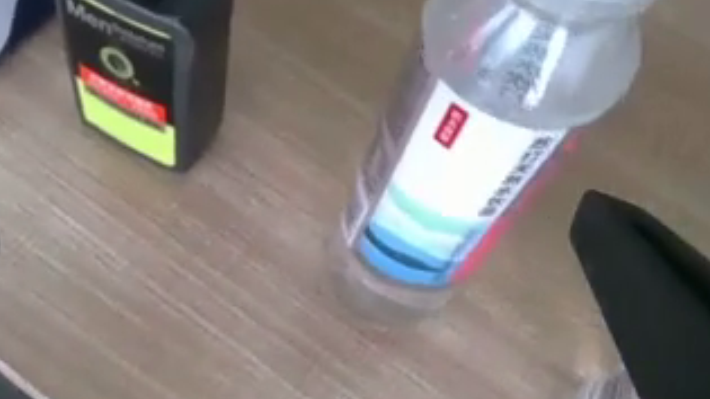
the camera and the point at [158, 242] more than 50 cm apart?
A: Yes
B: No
B
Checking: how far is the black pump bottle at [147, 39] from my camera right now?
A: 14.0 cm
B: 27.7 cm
B
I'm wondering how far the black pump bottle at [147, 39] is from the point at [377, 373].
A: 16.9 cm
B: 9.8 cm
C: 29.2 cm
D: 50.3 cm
A
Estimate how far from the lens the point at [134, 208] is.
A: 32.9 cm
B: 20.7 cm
A
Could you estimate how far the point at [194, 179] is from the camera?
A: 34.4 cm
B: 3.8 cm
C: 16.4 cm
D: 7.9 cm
A
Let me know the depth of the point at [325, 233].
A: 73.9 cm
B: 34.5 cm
B
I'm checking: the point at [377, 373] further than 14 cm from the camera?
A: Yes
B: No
A
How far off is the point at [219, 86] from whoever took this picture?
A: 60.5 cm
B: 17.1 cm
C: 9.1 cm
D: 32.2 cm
D
